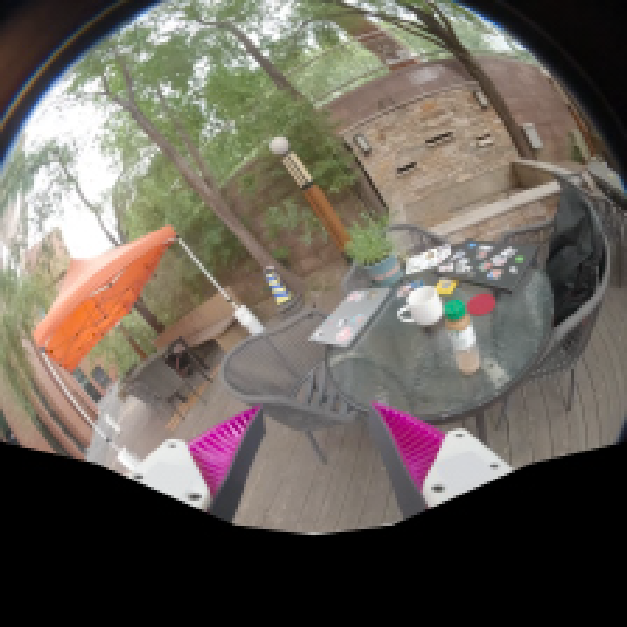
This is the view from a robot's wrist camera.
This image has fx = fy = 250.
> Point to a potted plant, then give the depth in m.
(368, 244), 0.9 m
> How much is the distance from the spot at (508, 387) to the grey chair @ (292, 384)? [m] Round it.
1.1 m
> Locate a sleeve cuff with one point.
not in the image
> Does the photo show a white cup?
yes
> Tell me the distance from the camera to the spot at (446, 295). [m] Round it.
0.7 m
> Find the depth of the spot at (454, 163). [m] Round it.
2.5 m
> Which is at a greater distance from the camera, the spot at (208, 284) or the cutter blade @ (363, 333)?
cutter blade not found
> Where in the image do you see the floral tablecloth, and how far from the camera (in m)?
no floral tablecloth in this image
